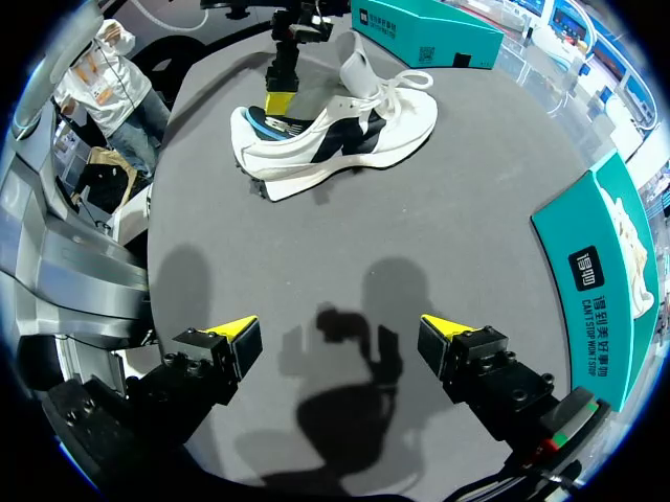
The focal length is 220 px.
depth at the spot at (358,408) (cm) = 20.0
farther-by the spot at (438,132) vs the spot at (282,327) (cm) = 6.7
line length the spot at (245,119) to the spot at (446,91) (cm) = 39.1
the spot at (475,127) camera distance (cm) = 30.4
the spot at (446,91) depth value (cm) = 33.8
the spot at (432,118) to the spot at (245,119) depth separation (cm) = 7.1
